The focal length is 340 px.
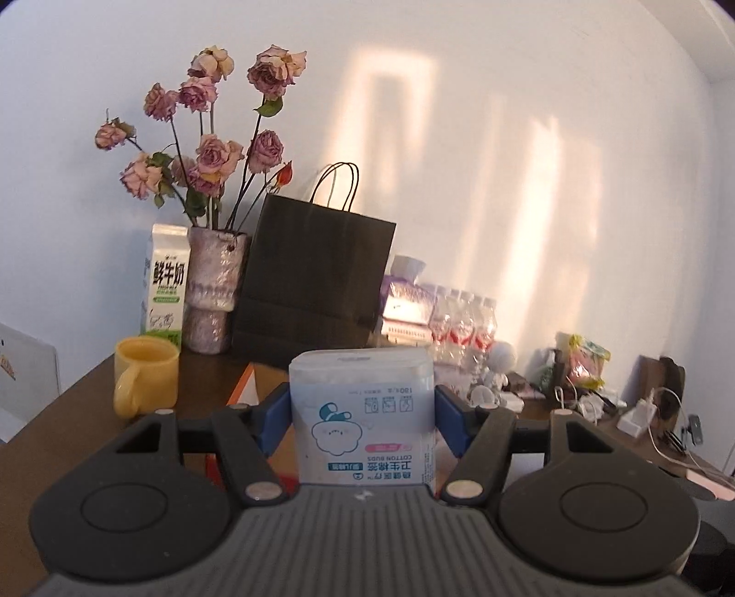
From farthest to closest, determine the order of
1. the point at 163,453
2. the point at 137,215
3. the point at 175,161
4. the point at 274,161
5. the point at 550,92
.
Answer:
1. the point at 550,92
2. the point at 137,215
3. the point at 175,161
4. the point at 274,161
5. the point at 163,453

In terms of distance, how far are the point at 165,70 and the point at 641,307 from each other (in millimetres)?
1619

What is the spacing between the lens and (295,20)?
60.5 cm

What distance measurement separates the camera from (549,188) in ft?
2.590

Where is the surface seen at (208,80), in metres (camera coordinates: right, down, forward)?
(-0.241, -0.347, 0.403)

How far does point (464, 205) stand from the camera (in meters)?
0.763

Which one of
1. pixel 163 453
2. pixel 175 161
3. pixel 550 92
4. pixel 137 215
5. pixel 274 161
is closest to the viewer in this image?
pixel 163 453

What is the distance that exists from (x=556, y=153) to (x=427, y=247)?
481mm

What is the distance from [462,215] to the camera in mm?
767

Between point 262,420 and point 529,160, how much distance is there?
910 millimetres

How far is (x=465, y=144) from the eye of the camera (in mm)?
733

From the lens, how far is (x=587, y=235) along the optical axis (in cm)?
83.9

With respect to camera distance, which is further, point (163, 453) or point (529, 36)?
point (529, 36)

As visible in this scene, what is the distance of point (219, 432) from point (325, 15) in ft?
3.010

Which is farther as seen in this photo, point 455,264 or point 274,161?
point 455,264

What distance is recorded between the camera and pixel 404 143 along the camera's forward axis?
2.335 feet

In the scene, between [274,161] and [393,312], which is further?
[393,312]

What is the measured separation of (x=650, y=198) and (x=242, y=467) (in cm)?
137.9

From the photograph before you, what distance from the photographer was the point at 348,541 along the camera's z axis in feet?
0.151

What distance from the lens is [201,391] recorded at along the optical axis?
488 mm

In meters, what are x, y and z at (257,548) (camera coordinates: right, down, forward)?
(-0.017, 0.038, 0.042)

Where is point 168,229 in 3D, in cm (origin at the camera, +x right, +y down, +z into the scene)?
(-35.4, -13.8, 53.5)

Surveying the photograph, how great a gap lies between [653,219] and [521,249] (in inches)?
26.08
